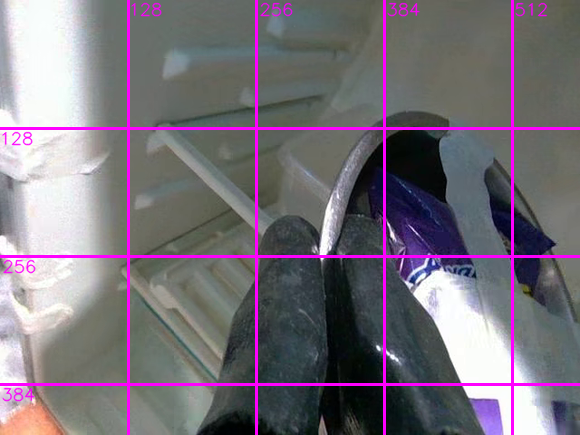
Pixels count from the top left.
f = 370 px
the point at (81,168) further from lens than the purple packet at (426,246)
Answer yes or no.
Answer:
Yes.
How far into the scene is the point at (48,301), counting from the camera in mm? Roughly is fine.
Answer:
I'd estimate 294 mm.
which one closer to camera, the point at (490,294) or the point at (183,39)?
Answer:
The point at (490,294), I think.
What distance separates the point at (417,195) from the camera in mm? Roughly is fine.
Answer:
That's 127 mm.
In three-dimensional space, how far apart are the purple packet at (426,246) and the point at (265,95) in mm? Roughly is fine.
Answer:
Looks like 226 mm.
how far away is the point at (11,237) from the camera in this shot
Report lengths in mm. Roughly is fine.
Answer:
Approximately 226 mm.
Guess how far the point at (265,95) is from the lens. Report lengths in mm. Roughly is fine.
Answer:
About 306 mm.
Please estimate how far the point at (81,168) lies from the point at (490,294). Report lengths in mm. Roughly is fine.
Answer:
218 mm or so.
